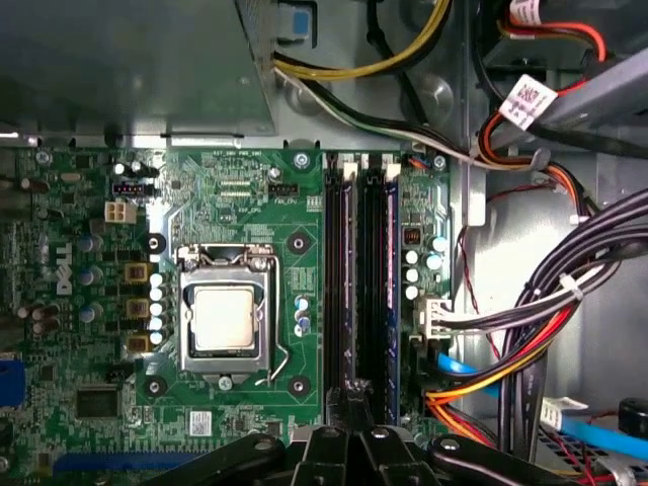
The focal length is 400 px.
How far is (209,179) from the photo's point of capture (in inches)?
8.18

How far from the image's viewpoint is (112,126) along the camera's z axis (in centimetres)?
19.8

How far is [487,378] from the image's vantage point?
0.547 feet

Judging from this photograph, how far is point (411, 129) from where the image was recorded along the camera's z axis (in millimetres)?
207

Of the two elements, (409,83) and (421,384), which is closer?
(421,384)

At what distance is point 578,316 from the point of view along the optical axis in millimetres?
234

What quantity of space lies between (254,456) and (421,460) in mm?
39

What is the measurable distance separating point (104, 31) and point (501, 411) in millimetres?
197

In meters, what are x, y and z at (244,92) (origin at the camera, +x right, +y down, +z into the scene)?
(-0.030, -0.060, 0.154)

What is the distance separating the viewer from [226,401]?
0.209 metres

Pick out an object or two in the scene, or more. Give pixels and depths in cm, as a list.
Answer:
- motherboard (234, 193): 20.8 cm
- processor socket (225, 317): 20.3 cm

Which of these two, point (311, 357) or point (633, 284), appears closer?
point (311, 357)

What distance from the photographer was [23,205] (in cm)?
20.3

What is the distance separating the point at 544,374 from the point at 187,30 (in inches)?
6.93

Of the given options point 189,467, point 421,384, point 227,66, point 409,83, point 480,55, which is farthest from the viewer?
point 409,83

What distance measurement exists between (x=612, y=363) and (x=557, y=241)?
81 millimetres

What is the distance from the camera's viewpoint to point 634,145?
0.483 ft

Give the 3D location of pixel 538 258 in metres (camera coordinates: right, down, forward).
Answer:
(0.125, 0.006, 0.231)
